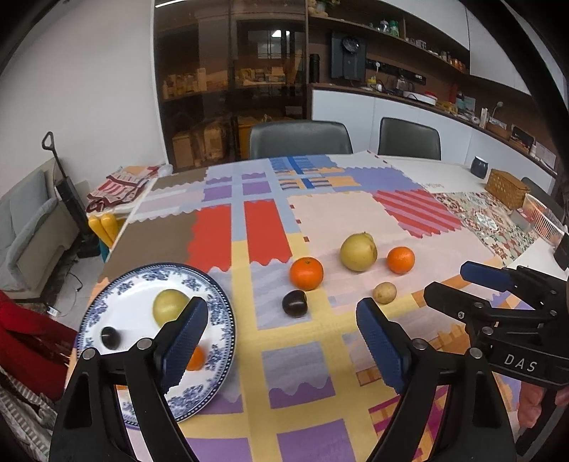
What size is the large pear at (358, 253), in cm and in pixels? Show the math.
Physical size ≈ 5.0 cm
Endpoints: (352, 234), (364, 271)
Apparent size = sqrt((364 - 352)^2 + (271 - 234)^2) = 39 px
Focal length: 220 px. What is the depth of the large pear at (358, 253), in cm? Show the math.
Distance = focal length * physical size / apparent size = 220 * 5.0 / 39 = 28.2 cm
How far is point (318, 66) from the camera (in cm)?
103.8
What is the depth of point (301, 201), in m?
0.428
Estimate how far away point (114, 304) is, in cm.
22.4
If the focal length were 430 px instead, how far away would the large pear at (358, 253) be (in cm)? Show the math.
Distance = focal length * physical size / apparent size = 430 * 5.0 / 39 = 55.1 cm
